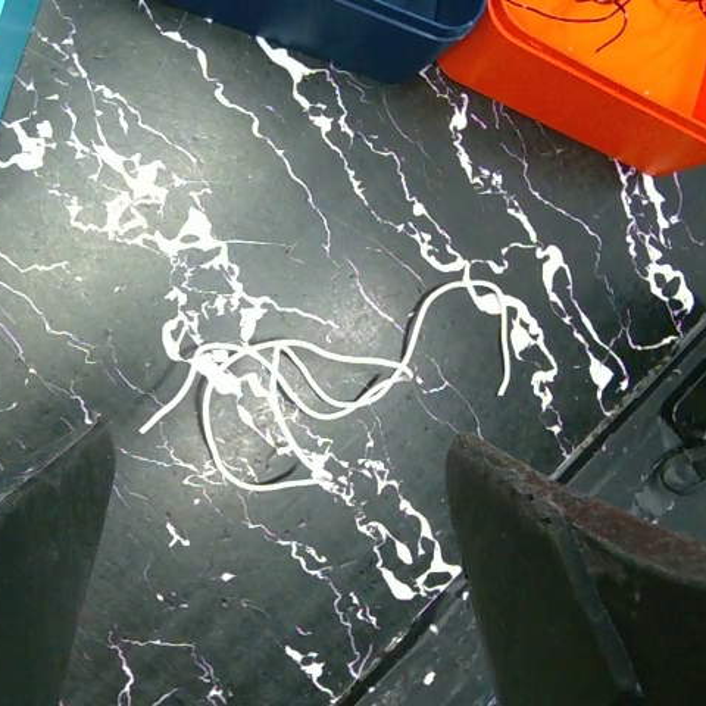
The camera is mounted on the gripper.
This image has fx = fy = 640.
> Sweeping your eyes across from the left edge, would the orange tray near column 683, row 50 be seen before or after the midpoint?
after
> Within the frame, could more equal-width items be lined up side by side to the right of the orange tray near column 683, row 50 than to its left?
no
